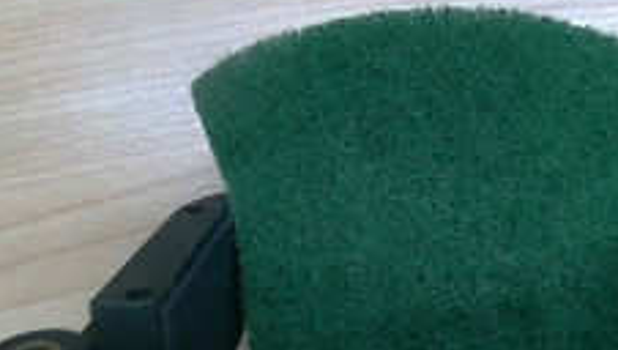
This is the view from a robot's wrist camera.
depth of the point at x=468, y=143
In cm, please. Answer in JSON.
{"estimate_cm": 7.4}
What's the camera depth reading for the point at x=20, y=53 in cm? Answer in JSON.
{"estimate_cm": 13.5}
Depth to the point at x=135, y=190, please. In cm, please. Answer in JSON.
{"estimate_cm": 12.6}
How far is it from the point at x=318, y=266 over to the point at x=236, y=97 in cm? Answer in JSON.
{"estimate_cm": 2.6}
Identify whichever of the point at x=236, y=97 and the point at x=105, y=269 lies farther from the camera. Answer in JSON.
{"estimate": "point at x=105, y=269"}
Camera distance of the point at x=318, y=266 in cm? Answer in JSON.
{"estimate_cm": 7.5}
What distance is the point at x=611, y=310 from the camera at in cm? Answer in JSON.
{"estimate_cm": 7.1}
